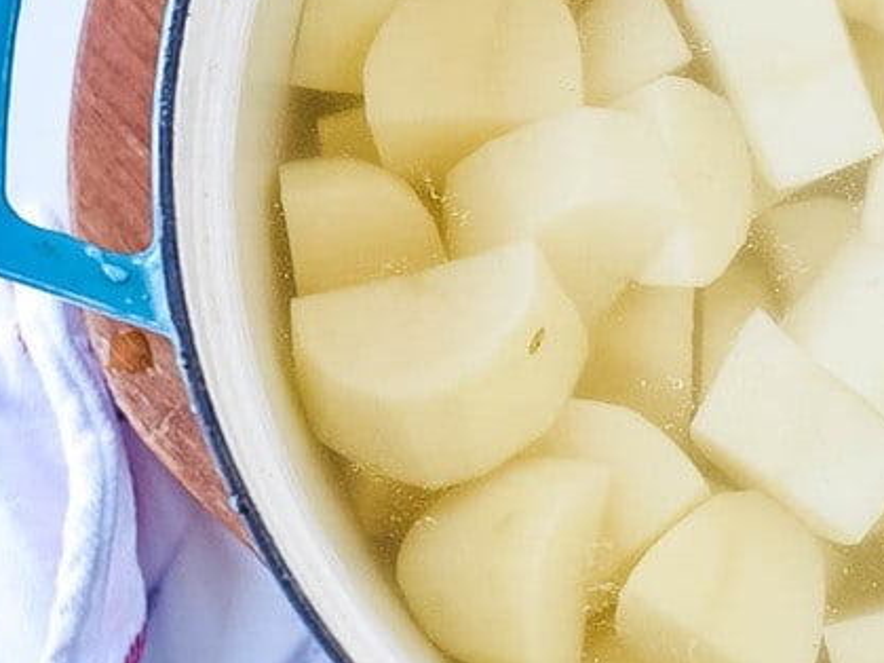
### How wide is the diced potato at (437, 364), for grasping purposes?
5.0 cm.

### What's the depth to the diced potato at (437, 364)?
52.6 cm.

